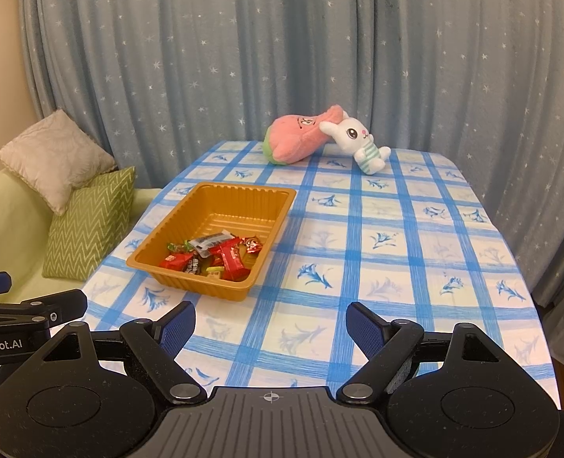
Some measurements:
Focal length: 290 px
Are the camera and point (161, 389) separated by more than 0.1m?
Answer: no
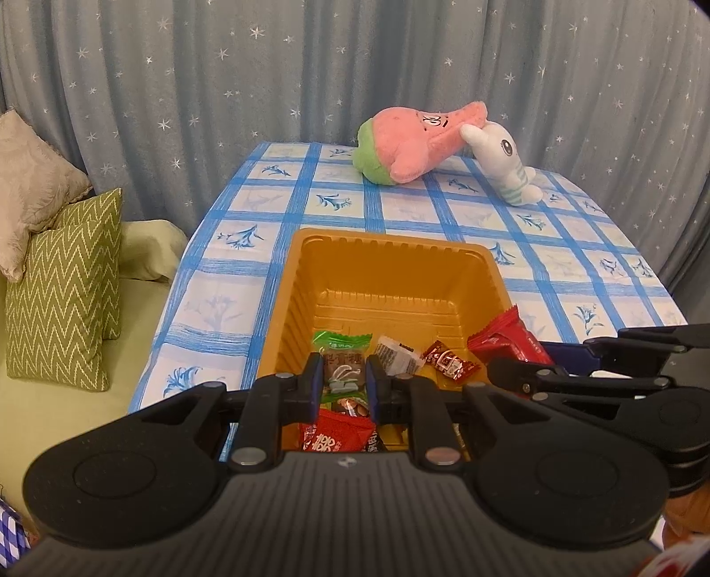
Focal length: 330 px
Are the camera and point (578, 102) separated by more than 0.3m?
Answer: yes
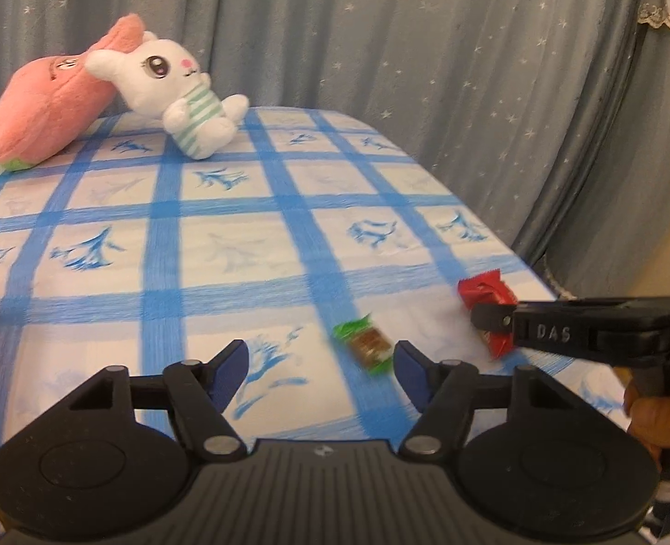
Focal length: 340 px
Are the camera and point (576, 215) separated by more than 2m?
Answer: no
